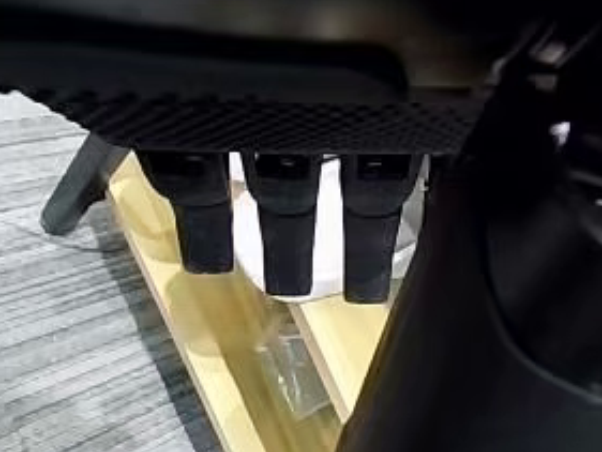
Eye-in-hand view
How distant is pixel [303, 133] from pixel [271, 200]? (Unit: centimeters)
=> 6.5
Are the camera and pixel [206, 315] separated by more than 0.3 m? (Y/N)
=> Y
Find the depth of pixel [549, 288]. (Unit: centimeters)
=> 5.1
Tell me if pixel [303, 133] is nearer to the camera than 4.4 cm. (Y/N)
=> N
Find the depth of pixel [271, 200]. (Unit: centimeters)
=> 15.1
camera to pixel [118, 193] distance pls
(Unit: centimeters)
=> 66.0
